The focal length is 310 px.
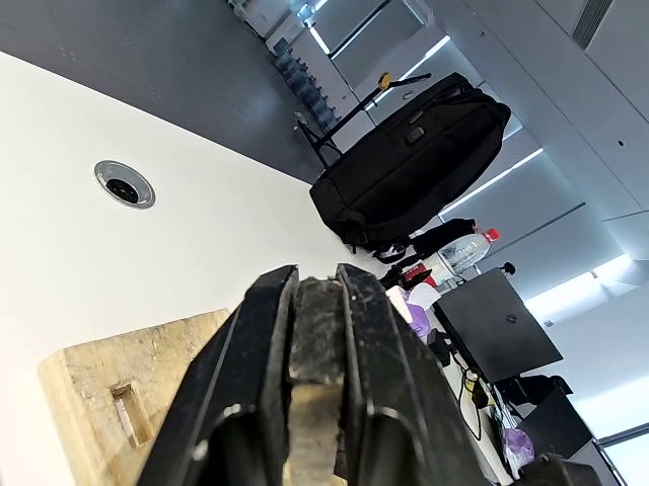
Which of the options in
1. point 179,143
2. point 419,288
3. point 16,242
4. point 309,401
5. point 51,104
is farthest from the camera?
point 419,288

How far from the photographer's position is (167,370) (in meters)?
0.21

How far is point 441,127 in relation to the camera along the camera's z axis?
2.115ft

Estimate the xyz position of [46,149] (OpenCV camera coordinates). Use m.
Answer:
(-0.238, -0.094, 0.259)

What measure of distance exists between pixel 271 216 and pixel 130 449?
1.328 feet

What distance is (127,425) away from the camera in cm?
17.6

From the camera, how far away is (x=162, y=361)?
0.21m

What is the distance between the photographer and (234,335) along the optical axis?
0.06m

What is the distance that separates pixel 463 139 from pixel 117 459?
2.407 ft

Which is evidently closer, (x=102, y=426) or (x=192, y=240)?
(x=102, y=426)

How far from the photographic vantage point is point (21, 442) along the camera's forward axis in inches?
6.08

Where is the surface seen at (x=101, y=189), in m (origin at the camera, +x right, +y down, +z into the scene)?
(-0.206, -0.064, 0.283)

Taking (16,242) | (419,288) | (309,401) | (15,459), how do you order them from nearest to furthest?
1. (309,401)
2. (15,459)
3. (16,242)
4. (419,288)

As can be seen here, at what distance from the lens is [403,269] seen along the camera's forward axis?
0.82 metres

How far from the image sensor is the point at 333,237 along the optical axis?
739 millimetres

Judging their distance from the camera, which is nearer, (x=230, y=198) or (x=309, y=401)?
(x=309, y=401)

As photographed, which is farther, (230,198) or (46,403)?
(230,198)

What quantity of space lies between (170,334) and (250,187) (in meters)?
0.35

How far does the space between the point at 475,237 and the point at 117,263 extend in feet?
2.49

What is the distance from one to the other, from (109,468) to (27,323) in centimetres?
10.2

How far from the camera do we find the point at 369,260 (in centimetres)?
86.4

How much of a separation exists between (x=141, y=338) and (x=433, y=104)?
678 millimetres

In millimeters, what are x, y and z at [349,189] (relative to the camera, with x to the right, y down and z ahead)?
(56, -169, 739)
